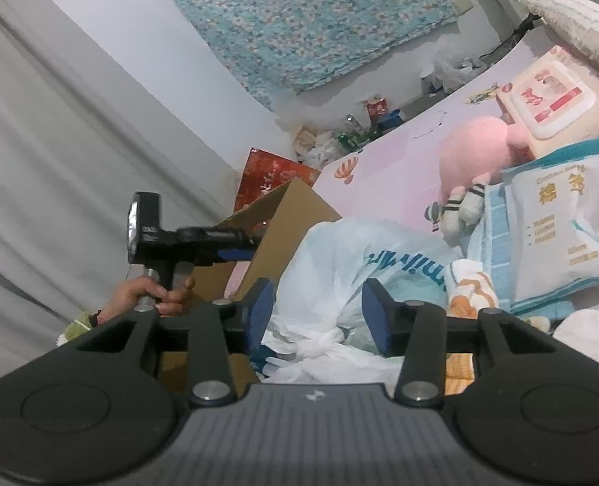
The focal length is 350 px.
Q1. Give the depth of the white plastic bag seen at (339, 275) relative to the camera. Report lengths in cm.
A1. 32.0 cm

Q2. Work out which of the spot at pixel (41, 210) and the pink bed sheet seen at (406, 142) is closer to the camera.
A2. The pink bed sheet seen at (406, 142)

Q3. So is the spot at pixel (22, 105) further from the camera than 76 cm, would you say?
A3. Yep

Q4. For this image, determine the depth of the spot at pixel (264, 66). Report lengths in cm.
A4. 178.0 cm

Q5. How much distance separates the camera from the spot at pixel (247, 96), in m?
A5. 1.923 m

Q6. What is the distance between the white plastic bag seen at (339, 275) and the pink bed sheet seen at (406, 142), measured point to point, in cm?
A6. 36.1 cm

